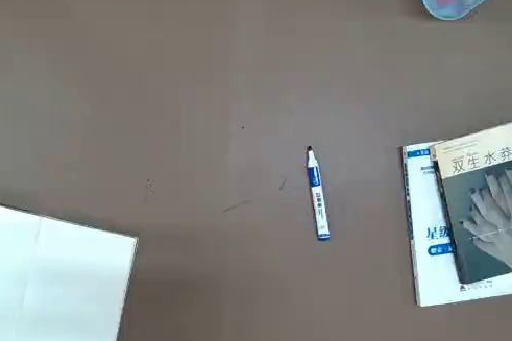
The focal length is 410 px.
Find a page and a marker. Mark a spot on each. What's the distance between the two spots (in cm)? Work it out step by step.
Page: at (77, 281), depth ≈ 57.9 cm
Marker: at (312, 164), depth ≈ 57.6 cm
Offset in the image plane ≈ 37.6 cm
Depth offset = 57.9 − 57.6 = 0.3 cm
Straight-line distance = √(offset in the image plane² + depth offset²) = √(37.6² + 0.3²) = 37.6 cm
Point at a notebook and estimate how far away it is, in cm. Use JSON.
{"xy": [29, 286], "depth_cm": 57.6}
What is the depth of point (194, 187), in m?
0.584
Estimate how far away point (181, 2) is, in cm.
56.0
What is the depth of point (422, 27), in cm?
57.1
